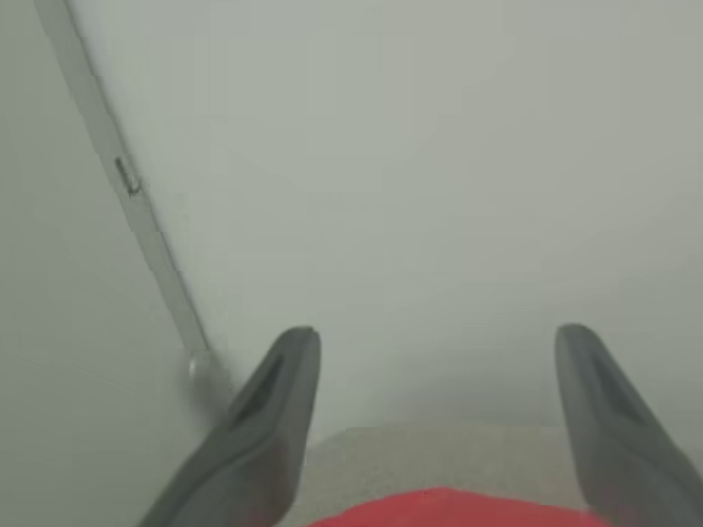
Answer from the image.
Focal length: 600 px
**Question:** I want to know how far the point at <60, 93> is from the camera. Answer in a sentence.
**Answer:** The point at <60, 93> lies at roughly 53.1 cm from the camera.

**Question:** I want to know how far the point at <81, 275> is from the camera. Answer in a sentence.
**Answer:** The point at <81, 275> lies at roughly 56.2 cm from the camera.

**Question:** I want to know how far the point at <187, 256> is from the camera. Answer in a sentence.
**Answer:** The point at <187, 256> lies at roughly 66.9 cm from the camera.

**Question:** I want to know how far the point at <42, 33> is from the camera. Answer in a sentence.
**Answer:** The point at <42, 33> lies at roughly 51.4 cm from the camera.

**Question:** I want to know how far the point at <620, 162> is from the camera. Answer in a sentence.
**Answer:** The point at <620, 162> lies at roughly 42.9 cm from the camera.

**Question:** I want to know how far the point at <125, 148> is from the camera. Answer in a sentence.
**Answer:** The point at <125, 148> lies at roughly 58.8 cm from the camera.

